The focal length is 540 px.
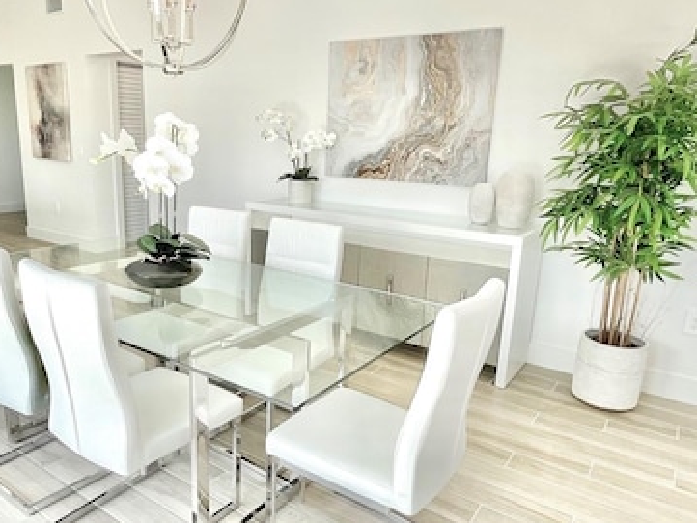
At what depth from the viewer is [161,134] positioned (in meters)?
2.06

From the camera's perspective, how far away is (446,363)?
130 centimetres

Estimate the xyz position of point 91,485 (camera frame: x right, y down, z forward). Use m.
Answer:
(-1.02, 0.88, 2.00)

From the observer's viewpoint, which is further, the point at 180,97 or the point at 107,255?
the point at 180,97

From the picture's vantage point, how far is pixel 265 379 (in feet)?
5.78

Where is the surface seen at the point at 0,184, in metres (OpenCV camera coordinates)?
(-5.15, -1.14, 7.44)

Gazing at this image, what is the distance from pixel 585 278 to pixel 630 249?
21.7 inches

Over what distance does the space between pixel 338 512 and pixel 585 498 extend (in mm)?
966

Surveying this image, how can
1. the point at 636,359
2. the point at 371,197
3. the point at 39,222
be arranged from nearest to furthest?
the point at 636,359 → the point at 371,197 → the point at 39,222

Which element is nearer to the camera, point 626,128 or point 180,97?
point 626,128

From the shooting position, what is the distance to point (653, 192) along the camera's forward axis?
2.59 meters

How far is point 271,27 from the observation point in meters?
3.91

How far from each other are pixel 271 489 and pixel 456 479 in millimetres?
809

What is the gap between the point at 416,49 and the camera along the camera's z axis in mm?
3375

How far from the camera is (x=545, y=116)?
306 cm

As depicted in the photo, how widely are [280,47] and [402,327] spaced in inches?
104

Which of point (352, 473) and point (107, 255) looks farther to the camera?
point (107, 255)

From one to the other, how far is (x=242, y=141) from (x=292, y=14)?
1001mm

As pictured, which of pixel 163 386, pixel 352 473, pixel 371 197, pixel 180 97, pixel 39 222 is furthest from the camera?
pixel 39 222

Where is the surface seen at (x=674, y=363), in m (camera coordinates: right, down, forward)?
(1.70, 0.54, 3.03)

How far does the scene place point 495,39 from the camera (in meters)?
3.16

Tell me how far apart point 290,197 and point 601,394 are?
2.23 m

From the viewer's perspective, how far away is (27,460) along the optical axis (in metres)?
2.11
